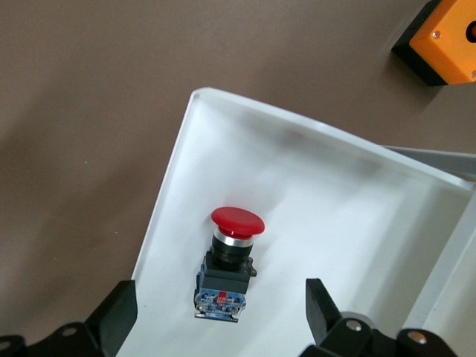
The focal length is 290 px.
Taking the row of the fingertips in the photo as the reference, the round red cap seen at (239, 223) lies above it.
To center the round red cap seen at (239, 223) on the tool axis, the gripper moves 1.1 cm right and 2.4 cm up.
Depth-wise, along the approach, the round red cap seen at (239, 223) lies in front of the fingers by 4.3 cm.
